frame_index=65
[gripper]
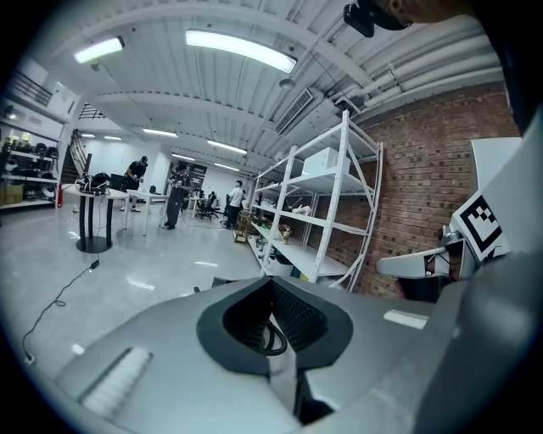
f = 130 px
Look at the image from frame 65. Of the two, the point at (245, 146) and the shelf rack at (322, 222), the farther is the point at (245, 146).
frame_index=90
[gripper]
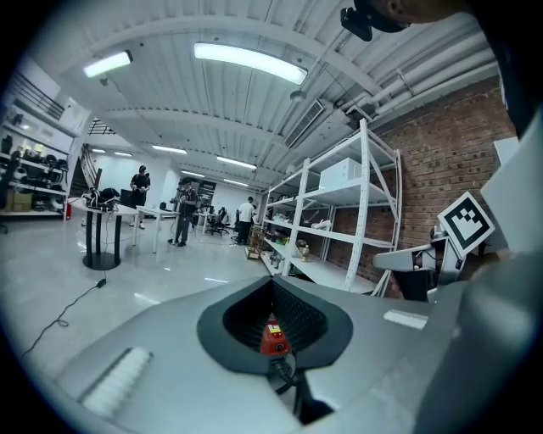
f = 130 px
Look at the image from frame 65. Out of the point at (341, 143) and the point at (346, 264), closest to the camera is the point at (341, 143).
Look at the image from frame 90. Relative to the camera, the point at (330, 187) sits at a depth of 1.13 m.
